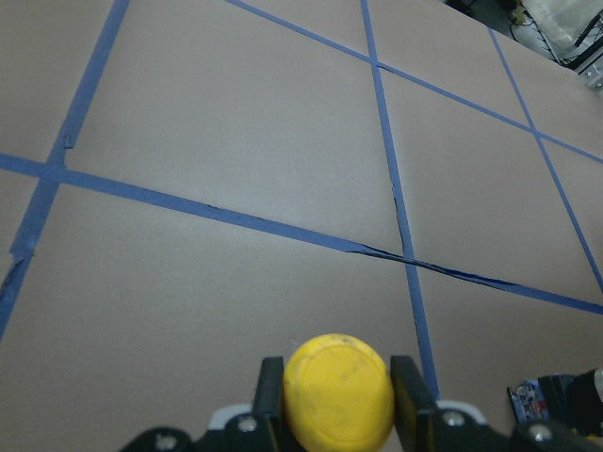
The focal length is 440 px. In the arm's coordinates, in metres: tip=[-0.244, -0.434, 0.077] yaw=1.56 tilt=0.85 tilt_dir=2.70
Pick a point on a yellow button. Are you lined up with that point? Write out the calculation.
Yellow button: pixel (338, 392)
Going straight down, the gripper lands at: (335, 383)
Offset right in the image ~ -0.011 m
Offset up in the image ~ -0.010 m
Image right, in the arm's axes = (cos(yaw), sin(yaw)) = (cos(1.56), sin(1.56)) = (0.011, 1.000)
Image up, in the arm's axes = (-sin(yaw), cos(yaw)) = (-1.000, 0.011)
Move = offset right * image right + offset up * image up = -0.011 * (0.011, 1.000) + (-0.010) * (-1.000, 0.011) = (0.010, -0.011) m
Target = tip + move = (-0.244, -0.434) + (0.010, -0.011) = (-0.234, -0.445) m
Distance to move = sqrt(0.010**2 + (-0.011)**2) = 0.015 m
Lined up (within 0.02 m)? 0.015 < 0.02, so yes
